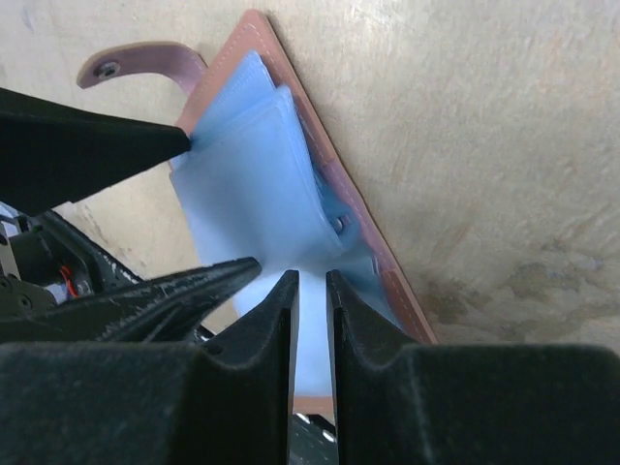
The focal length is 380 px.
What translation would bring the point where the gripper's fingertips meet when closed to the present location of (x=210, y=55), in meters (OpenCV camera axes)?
(-0.042, -0.091, 0.006)

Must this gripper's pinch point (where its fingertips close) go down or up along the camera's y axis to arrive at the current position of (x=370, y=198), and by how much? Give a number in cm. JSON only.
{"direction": "up", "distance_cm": 2.9}

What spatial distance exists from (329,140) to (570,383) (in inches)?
4.33

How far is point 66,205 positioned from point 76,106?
143mm

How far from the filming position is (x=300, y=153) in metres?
0.129

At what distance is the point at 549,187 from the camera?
94mm

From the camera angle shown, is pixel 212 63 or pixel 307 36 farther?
pixel 212 63

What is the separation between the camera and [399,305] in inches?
5.38

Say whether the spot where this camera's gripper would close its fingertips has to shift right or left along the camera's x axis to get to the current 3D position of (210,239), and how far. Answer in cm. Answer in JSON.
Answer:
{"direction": "left", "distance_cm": 5.0}

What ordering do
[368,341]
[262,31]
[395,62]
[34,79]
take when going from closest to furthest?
1. [368,341]
2. [395,62]
3. [262,31]
4. [34,79]

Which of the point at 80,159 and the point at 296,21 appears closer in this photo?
the point at 296,21

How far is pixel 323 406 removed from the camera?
188 millimetres

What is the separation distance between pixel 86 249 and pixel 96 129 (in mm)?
261

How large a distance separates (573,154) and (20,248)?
1.519 ft

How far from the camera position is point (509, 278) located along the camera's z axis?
10.9 centimetres

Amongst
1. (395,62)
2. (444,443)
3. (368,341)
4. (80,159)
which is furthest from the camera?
(80,159)

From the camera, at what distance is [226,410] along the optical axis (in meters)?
0.048

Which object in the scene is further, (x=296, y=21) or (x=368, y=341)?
(x=296, y=21)

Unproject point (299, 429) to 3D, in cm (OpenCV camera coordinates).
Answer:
(-1.0, 11.1, 21.9)

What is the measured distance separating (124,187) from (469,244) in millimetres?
233

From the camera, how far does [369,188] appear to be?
5.09 inches

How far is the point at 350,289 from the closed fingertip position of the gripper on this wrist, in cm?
3.1

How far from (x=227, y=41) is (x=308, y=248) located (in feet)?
0.276

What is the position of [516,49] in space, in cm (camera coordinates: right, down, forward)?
(4.7, -4.4, 8.8)

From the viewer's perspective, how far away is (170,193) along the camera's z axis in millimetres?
221

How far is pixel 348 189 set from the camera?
13.1 cm

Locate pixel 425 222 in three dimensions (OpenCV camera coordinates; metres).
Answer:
(0.035, -0.005, 0.120)
